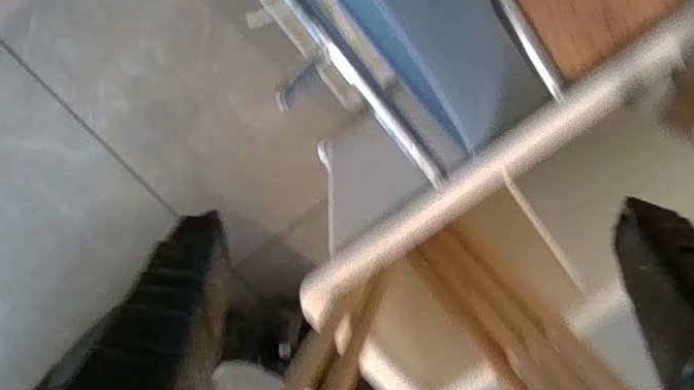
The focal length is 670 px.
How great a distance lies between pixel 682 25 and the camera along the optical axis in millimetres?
207

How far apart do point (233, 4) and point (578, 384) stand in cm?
57.8

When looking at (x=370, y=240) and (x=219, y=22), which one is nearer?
(x=370, y=240)

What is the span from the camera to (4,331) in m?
0.903

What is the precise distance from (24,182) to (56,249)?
3.69 inches

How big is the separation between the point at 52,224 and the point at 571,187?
2.404 feet

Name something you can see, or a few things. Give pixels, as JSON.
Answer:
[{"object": "utensil box", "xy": [630, 191]}]

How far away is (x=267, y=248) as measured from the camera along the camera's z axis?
2.767ft

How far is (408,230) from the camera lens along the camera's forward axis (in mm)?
229

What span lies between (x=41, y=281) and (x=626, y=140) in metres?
0.799

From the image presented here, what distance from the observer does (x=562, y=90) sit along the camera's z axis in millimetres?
214

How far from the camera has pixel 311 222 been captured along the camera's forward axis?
81.1cm

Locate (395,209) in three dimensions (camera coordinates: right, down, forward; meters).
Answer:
(0.017, 0.006, 0.235)

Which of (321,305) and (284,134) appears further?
(284,134)

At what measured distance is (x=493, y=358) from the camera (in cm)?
24.0

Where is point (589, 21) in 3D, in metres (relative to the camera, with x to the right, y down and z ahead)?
(0.073, -0.052, 0.207)

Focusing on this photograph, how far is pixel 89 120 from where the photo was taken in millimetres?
756
